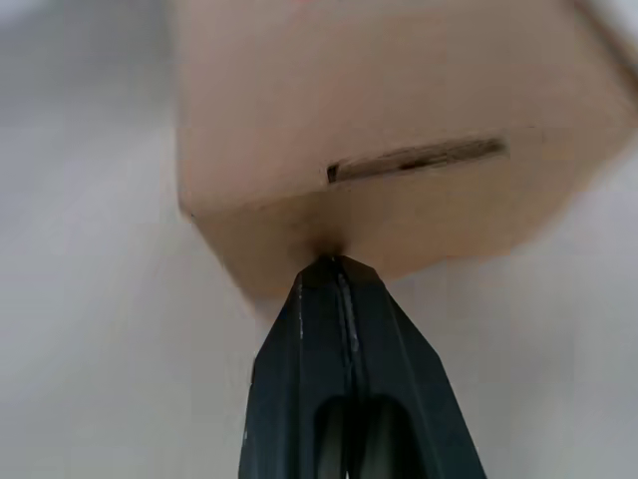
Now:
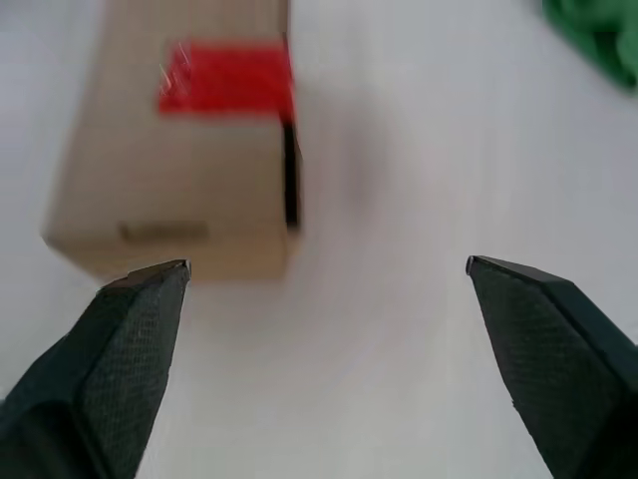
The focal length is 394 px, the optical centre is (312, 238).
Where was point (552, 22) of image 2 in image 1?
out of view
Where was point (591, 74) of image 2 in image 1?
out of view
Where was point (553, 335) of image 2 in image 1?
on the gripper
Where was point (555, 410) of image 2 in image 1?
on the gripper
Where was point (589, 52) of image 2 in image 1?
out of view
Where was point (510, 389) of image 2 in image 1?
on the gripper
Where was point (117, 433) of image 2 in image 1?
on the gripper
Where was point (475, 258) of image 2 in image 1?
on the gripper
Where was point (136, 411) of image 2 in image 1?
on the gripper
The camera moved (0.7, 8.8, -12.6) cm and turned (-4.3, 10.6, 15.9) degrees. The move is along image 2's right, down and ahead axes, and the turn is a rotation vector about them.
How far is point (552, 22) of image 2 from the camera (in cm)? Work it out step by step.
Match in image 1: out of view, so can't triangulate
Estimated depth ≈ 28.2 cm
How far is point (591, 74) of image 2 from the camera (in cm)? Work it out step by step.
Match in image 1: out of view, so can't triangulate
Estimated depth ≈ 26.2 cm
